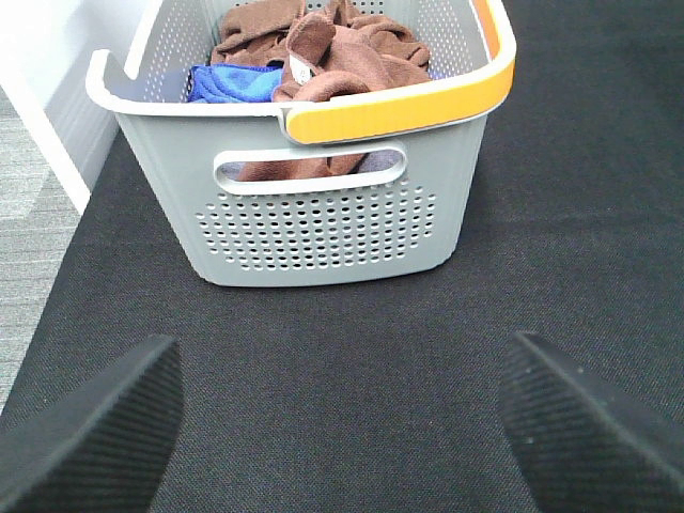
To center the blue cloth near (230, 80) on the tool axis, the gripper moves 9.9 centimeters to the left and 2.9 centimeters up.
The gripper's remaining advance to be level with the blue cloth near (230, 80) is 42.7 centimeters.
